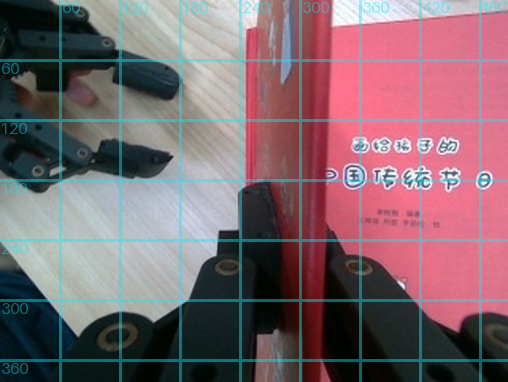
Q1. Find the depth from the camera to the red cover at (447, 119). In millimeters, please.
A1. 193 millimetres.

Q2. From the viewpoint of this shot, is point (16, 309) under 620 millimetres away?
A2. Yes.

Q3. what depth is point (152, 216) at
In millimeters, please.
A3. 246 millimetres.

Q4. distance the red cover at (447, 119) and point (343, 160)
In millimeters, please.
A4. 59 millimetres.

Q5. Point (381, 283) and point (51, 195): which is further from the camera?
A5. Point (51, 195).

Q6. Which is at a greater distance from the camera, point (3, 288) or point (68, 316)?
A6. Point (3, 288).

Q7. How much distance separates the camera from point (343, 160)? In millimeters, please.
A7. 208 millimetres.

